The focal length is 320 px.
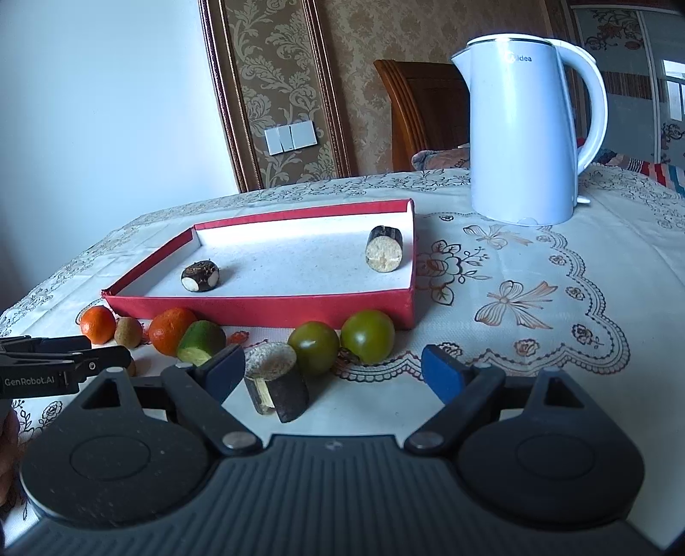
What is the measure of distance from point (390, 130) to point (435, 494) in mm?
1352

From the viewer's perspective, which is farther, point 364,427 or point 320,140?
point 320,140

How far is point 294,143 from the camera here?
3.334 feet

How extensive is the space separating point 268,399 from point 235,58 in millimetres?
1037

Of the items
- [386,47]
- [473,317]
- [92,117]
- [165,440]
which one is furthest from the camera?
[386,47]

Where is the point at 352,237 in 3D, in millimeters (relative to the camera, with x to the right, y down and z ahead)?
(23, -38, 364)

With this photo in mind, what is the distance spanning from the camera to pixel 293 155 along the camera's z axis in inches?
40.71

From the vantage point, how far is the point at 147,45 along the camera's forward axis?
0.723m

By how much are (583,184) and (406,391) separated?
0.507m

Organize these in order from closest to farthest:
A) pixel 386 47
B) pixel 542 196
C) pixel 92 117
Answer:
pixel 542 196 < pixel 92 117 < pixel 386 47

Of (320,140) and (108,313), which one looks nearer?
(108,313)

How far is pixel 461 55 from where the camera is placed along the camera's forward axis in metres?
0.304

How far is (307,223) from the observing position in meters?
0.394

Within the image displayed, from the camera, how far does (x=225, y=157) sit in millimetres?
950

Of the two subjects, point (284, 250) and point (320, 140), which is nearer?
point (284, 250)

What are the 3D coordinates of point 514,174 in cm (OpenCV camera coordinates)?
(21.0, -11.1, 31.3)

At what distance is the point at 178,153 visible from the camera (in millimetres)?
912

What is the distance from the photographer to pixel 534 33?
4.794 feet

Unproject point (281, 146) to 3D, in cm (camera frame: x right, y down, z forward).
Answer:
(-16.7, -41.1, 100.1)

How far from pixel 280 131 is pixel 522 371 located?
3.330ft

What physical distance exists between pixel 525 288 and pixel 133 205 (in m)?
1.116

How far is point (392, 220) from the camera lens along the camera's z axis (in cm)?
36.2

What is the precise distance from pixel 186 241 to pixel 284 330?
26.6cm
